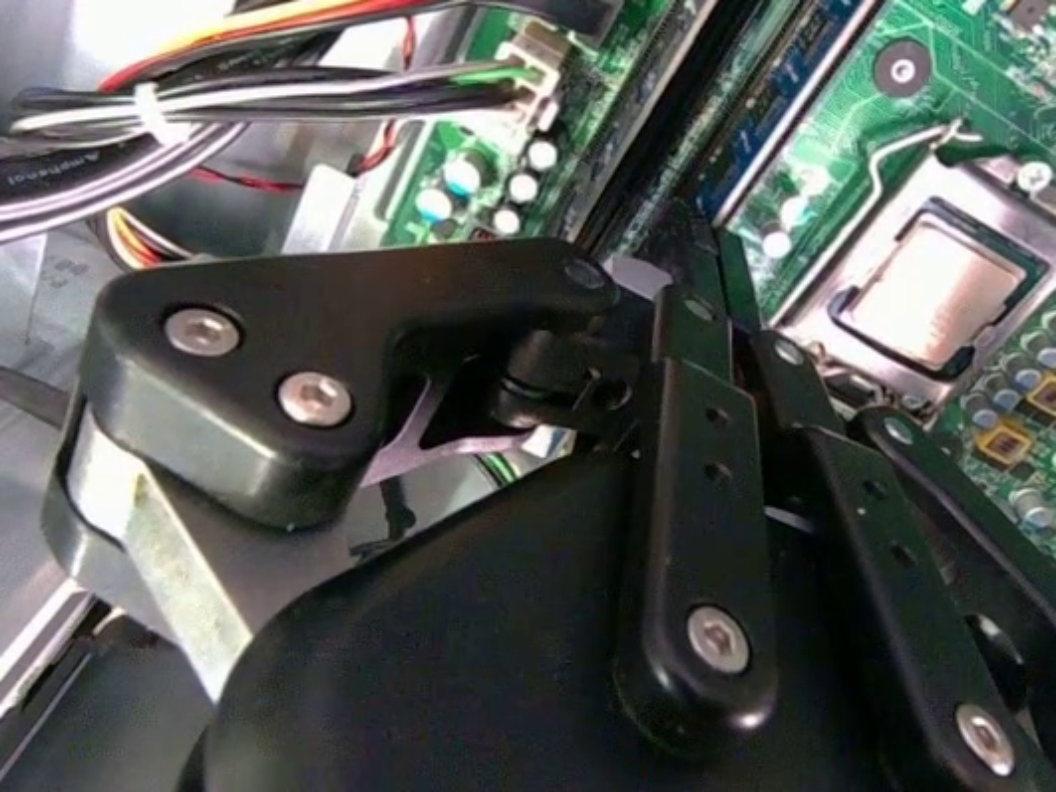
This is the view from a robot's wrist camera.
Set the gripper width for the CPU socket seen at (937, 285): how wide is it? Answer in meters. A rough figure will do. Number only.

0.06

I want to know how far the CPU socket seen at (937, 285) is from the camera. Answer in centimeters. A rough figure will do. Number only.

18

